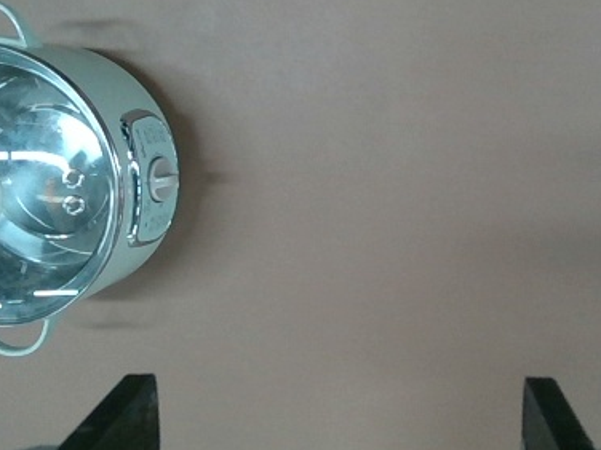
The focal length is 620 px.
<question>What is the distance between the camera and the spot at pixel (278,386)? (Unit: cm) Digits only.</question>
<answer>68.9</answer>
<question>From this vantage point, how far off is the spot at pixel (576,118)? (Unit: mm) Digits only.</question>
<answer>567</answer>
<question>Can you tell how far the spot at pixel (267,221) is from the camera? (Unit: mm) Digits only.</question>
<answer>652</answer>
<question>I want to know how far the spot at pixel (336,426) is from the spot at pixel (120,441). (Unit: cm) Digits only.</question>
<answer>57.6</answer>
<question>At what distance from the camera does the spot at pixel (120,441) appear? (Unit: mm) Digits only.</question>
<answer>141</answer>
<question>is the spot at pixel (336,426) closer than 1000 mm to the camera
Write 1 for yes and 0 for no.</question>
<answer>1</answer>
